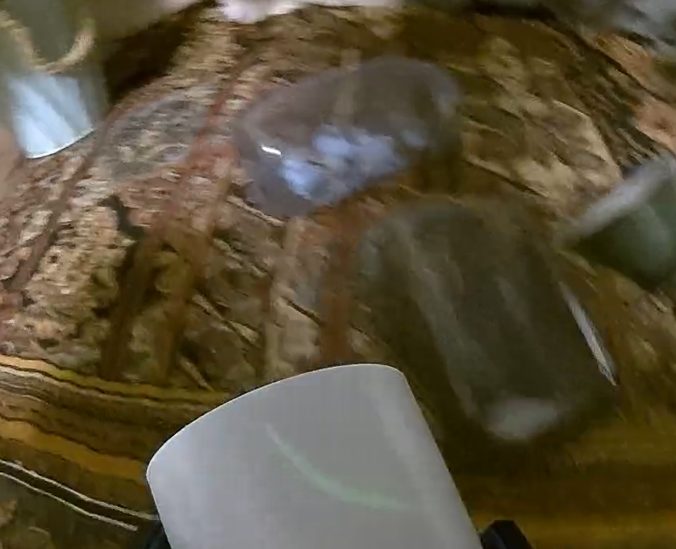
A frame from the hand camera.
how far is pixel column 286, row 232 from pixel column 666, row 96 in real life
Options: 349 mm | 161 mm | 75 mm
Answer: 349 mm
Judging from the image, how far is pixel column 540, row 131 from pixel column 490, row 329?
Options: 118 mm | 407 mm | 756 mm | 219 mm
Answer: 219 mm
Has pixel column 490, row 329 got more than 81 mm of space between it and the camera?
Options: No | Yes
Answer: Yes
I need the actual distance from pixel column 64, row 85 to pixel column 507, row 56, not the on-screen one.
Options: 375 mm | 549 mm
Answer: 375 mm
